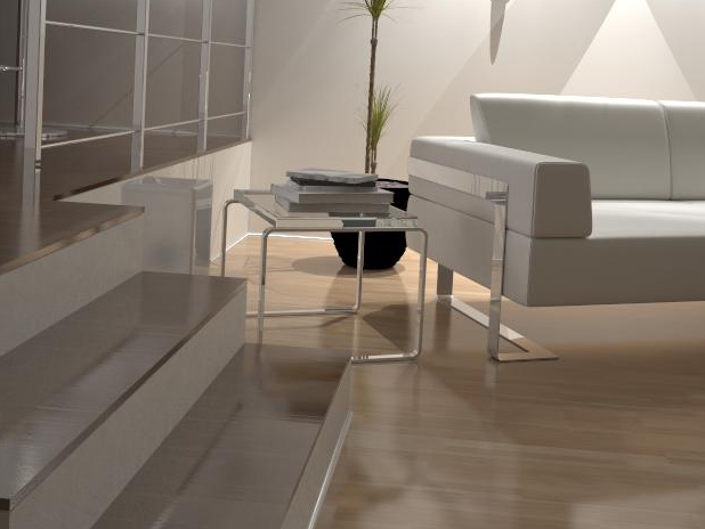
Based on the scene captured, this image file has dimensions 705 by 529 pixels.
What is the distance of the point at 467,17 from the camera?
438 cm

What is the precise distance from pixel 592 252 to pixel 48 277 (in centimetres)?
148

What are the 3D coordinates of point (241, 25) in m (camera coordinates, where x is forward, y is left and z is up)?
(4.51, 0.51, 1.10)

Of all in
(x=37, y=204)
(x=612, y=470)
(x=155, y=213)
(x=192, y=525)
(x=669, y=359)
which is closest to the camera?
(x=192, y=525)

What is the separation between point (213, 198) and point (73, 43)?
124 cm

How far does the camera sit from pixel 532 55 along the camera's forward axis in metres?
4.38

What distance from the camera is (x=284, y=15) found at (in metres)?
4.48

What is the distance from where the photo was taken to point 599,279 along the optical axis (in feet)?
8.95

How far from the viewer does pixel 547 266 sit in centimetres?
267

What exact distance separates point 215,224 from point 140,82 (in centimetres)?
109

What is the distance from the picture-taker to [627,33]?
4320 millimetres

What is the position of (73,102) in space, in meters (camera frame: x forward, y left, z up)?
(4.67, 1.31, 0.76)

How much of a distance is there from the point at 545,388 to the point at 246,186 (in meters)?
2.29

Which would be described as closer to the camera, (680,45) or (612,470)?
(612,470)

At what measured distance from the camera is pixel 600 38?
14.2 feet

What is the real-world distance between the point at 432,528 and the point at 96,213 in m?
0.97

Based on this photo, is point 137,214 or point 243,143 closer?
point 137,214

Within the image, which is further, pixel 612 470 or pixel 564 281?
pixel 564 281

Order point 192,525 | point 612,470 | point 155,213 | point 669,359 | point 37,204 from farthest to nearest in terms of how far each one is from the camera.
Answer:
point 669,359 → point 155,213 → point 37,204 → point 612,470 → point 192,525

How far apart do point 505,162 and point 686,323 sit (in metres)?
1.06

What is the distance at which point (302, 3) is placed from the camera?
14.6ft

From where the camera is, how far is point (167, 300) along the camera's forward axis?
2096 mm

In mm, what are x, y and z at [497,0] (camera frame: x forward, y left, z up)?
(4355, -652, 1179)
